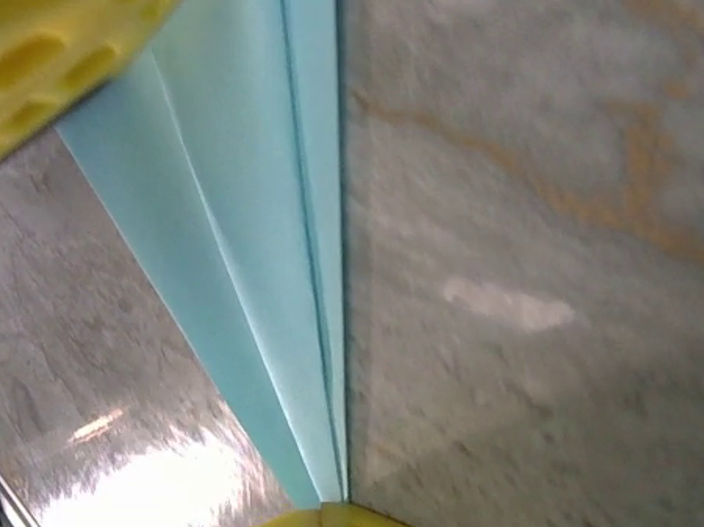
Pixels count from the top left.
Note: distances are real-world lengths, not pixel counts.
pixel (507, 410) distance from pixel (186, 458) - 8 centimetres
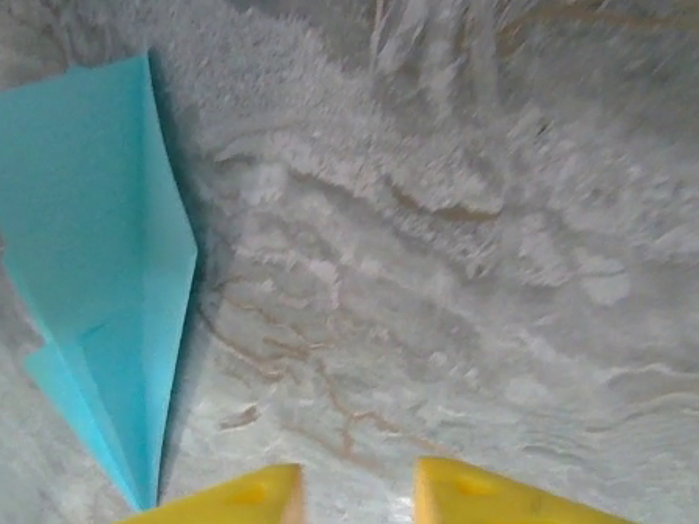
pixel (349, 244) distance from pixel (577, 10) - 10 centimetres
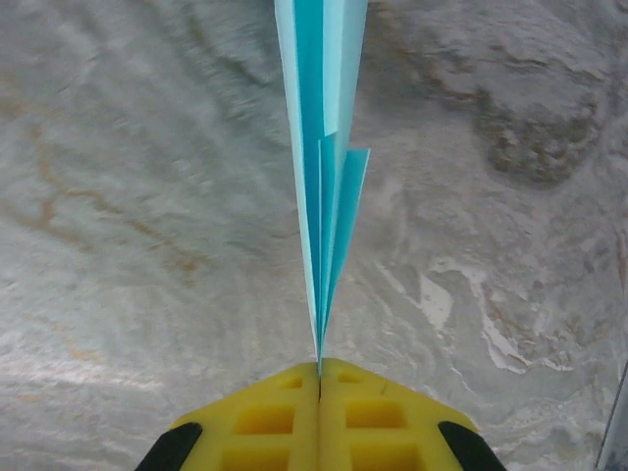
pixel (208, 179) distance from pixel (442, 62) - 13 centimetres
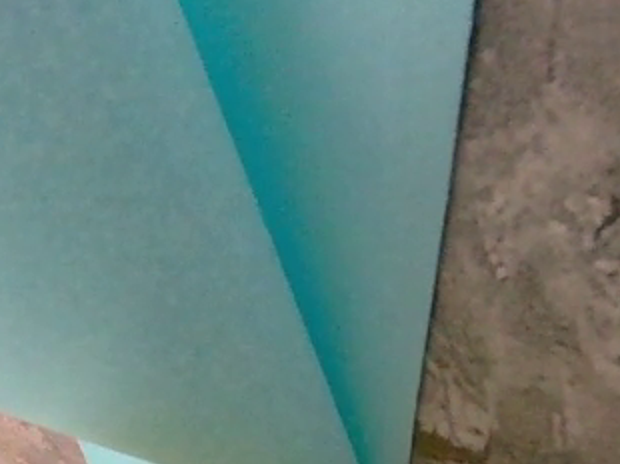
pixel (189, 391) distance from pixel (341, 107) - 3 centimetres
